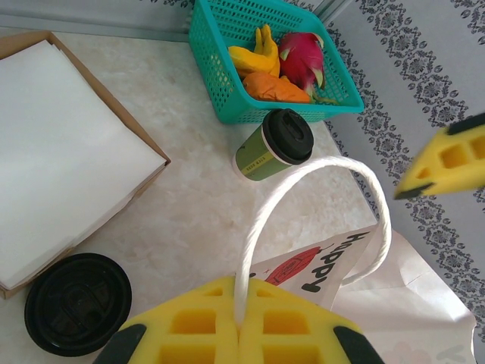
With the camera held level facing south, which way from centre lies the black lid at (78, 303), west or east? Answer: east
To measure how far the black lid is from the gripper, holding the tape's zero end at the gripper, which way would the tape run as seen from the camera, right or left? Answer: left
